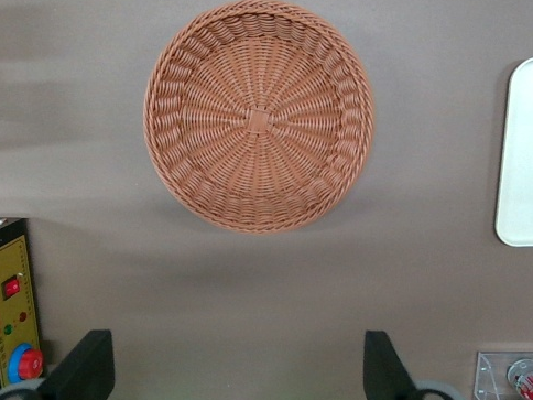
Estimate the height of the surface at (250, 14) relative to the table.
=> It's 0.050 m up.
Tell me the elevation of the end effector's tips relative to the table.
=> The drop is 0.459 m.
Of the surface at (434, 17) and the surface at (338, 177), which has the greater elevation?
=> It's the surface at (338, 177).
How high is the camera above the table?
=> The camera is at 0.606 m.
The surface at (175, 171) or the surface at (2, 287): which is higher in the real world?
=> The surface at (2, 287) is higher.
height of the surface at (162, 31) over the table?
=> Its height is 0.000 m.
